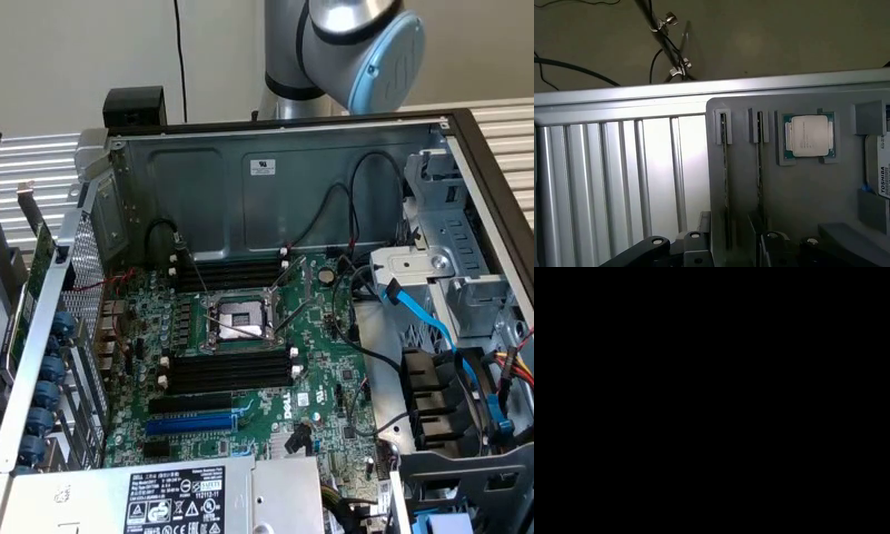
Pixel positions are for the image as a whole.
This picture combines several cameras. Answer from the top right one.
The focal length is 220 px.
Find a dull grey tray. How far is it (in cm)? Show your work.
Location: (800, 195)
Endpoints: (709, 178), (864, 168)
Apparent size = √((864 − 709)² + (178 − 168)²) = 155 px
Physical size ≈ 16.9 cm
Distance from the camera = focal length × physical size ÷ apparent size = 220 × 16.9 ÷ 155 = 24.0 cm
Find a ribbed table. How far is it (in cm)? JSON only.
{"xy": [660, 160], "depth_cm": 24.5}
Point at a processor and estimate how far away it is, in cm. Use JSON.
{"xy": [810, 135], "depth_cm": 22.3}
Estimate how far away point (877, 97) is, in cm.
23.5
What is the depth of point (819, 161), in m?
0.236
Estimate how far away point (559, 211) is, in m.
0.243
